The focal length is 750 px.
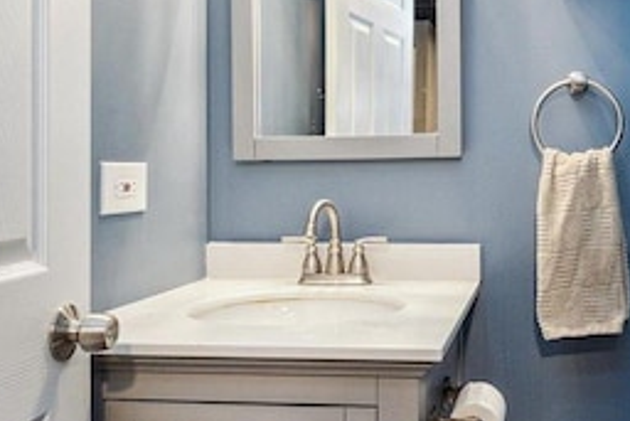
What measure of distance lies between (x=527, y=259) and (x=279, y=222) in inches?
21.1

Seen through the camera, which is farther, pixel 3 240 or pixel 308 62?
pixel 308 62

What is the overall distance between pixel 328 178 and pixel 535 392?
0.62 metres

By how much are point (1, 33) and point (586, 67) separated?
105 centimetres

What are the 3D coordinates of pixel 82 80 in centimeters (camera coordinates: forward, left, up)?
(98, 27, 16)

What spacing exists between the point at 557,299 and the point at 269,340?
1.96 feet

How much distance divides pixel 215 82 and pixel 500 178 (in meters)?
0.65

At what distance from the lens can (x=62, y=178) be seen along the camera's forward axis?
37.0 inches

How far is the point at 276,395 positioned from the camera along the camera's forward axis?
1075 mm

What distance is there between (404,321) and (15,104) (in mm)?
621

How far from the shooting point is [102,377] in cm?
115

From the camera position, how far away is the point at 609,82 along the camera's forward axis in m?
1.41

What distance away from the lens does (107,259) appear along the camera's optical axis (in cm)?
132

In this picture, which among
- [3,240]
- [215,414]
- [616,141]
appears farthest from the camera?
[616,141]

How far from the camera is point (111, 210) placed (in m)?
1.32

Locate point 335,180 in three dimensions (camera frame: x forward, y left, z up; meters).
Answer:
(1.61, -0.05, 0.07)

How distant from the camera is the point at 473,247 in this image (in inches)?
59.4

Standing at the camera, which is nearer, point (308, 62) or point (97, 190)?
point (97, 190)

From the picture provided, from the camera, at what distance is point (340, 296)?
1.49 m

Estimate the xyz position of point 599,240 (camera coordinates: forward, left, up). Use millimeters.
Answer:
(1350, -541, -58)

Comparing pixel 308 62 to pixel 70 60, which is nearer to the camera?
pixel 70 60

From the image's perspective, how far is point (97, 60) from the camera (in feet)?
4.18

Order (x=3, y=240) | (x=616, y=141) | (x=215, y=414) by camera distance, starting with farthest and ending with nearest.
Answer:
(x=616, y=141) > (x=215, y=414) > (x=3, y=240)
